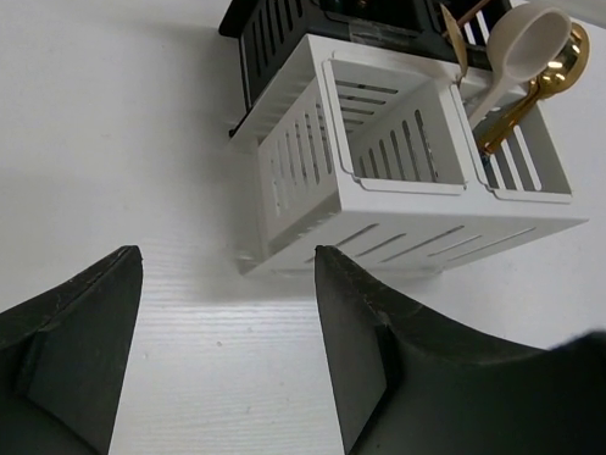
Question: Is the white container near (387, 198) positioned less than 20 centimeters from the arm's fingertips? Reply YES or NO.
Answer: YES

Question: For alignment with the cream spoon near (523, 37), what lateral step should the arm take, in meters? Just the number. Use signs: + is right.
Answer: 0.177

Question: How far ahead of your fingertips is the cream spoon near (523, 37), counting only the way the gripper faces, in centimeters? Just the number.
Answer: 17.7

